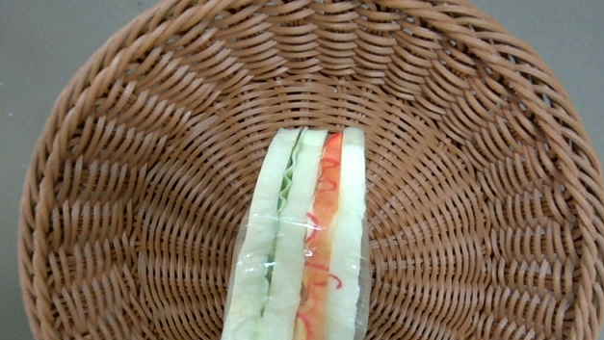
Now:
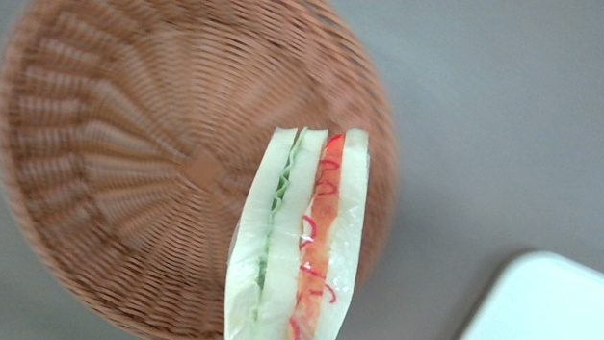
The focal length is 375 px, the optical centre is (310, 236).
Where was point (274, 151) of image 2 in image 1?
moved
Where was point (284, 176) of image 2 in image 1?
moved
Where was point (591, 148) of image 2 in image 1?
out of view
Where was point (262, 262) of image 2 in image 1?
moved
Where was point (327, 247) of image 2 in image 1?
moved
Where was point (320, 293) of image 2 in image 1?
moved
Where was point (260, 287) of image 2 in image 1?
moved
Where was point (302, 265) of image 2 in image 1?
moved
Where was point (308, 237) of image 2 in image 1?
moved
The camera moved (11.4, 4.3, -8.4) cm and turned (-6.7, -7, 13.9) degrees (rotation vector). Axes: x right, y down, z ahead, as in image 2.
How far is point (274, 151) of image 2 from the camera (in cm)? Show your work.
Match in image 1: it moved, so can't triangulate
Depth: about 16.8 cm
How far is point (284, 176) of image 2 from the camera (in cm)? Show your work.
Match in image 1: it moved, so can't triangulate
Depth: about 15.8 cm
